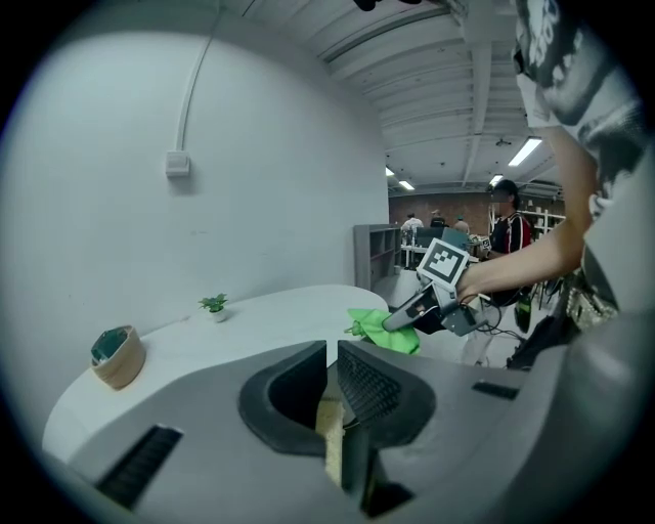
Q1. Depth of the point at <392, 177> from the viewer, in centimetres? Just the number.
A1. 381

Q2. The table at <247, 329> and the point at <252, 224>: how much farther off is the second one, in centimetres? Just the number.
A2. 22

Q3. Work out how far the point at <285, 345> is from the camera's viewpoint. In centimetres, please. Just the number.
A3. 37

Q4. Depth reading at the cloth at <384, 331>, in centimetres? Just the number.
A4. 27

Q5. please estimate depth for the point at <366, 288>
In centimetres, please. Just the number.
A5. 131

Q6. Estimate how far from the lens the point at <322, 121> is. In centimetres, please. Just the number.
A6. 88

